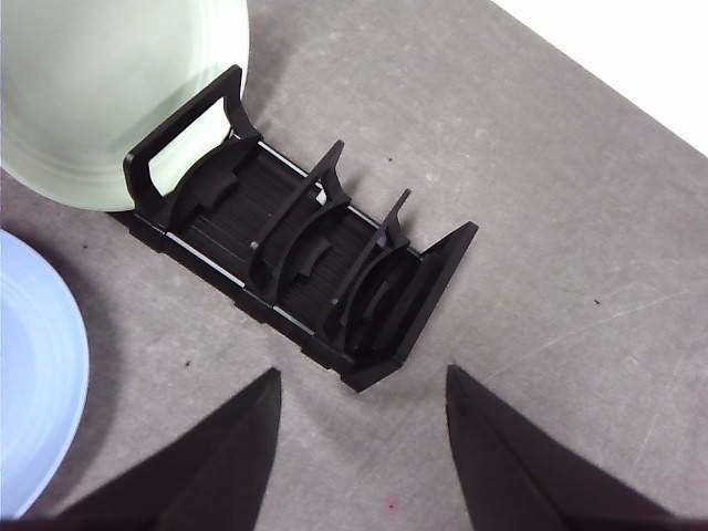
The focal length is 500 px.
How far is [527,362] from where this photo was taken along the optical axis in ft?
1.30

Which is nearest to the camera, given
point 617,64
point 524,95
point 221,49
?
point 221,49

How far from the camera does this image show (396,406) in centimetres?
34.9

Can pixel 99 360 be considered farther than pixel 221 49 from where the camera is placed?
No

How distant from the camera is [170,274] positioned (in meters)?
0.34

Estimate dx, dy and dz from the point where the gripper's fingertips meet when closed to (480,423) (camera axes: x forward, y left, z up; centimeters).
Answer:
(-3.1, -2.1, 0.0)

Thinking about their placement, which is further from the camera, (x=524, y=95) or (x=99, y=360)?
(x=524, y=95)

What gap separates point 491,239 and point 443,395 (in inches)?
5.90

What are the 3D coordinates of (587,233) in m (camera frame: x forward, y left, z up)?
(0.479, -0.215, 0.029)

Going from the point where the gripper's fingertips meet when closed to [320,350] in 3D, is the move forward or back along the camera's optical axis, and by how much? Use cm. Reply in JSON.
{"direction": "forward", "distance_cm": 20.9}

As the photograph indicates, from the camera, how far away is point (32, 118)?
275 millimetres

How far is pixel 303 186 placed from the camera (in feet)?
1.02

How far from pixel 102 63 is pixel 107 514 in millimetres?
314

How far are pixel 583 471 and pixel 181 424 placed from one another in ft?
0.90

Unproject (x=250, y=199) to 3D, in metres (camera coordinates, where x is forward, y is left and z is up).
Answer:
(0.371, 0.084, 0.048)

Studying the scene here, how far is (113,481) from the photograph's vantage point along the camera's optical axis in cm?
7.5

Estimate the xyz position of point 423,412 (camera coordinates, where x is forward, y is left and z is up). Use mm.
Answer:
(353, -43, -105)

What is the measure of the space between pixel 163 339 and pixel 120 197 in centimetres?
9.2

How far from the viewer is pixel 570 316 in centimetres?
43.1

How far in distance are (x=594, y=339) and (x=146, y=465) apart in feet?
1.38

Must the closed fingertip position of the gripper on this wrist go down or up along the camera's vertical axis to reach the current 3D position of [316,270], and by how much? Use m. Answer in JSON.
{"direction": "up", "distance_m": 0.025}

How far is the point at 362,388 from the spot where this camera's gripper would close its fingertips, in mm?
221

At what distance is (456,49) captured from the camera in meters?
0.53

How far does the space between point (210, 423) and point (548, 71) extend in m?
0.58

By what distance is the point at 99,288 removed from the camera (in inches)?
12.50

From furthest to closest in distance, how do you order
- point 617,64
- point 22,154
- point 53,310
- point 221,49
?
1. point 617,64
2. point 221,49
3. point 53,310
4. point 22,154

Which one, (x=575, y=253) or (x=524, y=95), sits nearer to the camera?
(x=575, y=253)
